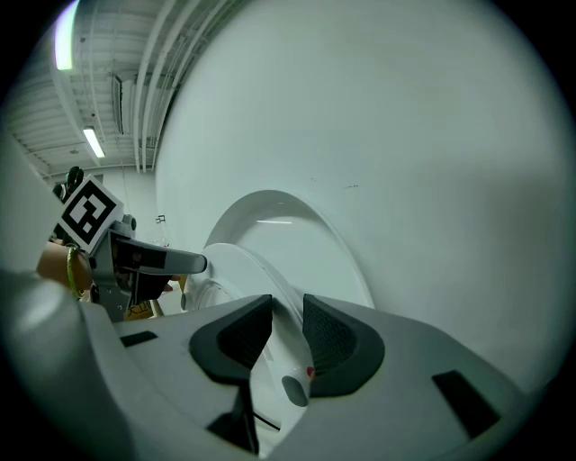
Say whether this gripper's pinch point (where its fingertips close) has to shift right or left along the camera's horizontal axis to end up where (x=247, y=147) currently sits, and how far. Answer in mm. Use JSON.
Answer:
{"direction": "left", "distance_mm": 93}

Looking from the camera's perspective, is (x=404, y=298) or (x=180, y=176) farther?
(x=180, y=176)

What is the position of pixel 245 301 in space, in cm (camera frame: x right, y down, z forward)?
(-3.1, 5.6, 9.4)

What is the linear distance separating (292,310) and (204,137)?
2.340 ft

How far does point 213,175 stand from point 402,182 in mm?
543

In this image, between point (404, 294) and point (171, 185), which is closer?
point (404, 294)

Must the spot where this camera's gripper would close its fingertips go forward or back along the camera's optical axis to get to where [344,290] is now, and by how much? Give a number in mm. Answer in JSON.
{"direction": "forward", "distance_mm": 51}

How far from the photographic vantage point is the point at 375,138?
0.516 ft

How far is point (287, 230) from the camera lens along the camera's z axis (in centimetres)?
21.7

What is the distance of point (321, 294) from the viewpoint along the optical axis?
0.174 metres

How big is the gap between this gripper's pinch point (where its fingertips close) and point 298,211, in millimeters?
122

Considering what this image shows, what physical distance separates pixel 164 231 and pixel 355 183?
2.703m

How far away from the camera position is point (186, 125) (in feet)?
2.269

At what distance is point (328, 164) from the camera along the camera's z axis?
0.684 feet

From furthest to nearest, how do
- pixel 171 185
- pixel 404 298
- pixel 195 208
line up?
pixel 171 185 → pixel 195 208 → pixel 404 298

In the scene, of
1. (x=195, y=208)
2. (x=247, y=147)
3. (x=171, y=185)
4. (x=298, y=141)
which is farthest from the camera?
(x=171, y=185)

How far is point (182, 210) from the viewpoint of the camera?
2.665 feet

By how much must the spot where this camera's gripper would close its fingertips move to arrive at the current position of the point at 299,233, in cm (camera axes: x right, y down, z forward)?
(2.7, -4.3, 9.8)

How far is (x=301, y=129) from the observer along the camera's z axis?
0.226 m

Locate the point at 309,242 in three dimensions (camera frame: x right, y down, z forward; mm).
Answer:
(33, 22, 195)

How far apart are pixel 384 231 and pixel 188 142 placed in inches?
40.84

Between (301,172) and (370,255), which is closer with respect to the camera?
(370,255)

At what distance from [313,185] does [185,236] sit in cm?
95.0

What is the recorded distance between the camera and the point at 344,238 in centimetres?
21.0

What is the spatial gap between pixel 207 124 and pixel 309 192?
602 mm

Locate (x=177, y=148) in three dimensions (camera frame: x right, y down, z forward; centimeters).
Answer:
(-90.1, -65.7, 85.1)

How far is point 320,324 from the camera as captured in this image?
0.266 ft
